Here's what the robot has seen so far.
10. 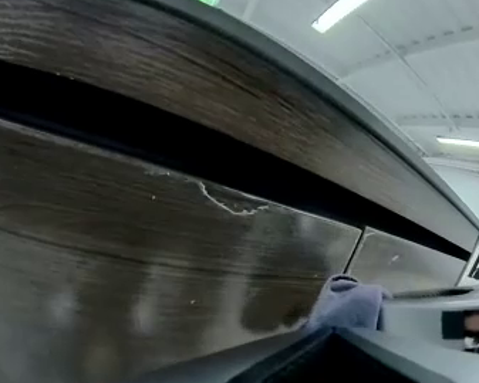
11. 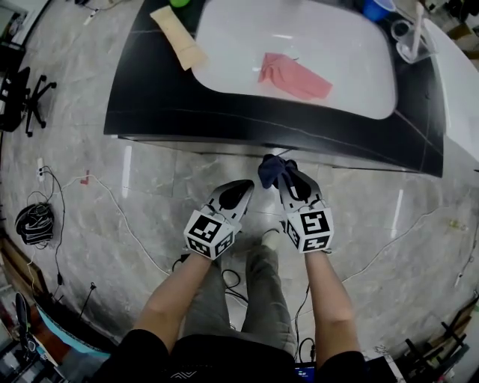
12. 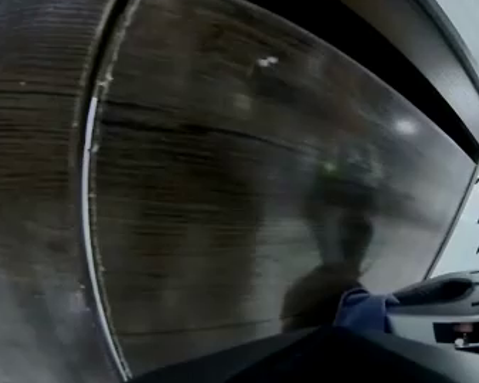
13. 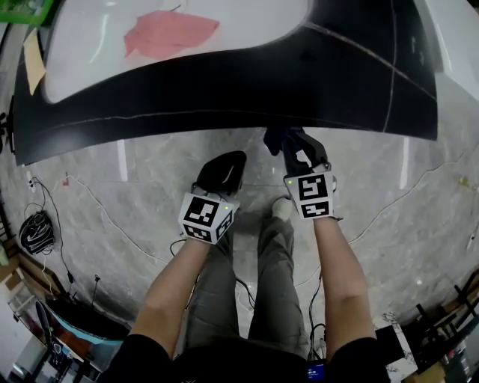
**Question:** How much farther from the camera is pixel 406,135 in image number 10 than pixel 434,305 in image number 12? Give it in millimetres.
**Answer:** 3699

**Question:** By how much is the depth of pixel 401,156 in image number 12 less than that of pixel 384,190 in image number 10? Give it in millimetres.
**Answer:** 27

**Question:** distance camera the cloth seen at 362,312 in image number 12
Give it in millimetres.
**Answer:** 143

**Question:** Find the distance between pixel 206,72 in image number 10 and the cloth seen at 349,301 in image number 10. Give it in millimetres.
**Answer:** 174

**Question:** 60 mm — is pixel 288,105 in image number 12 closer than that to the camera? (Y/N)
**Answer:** N

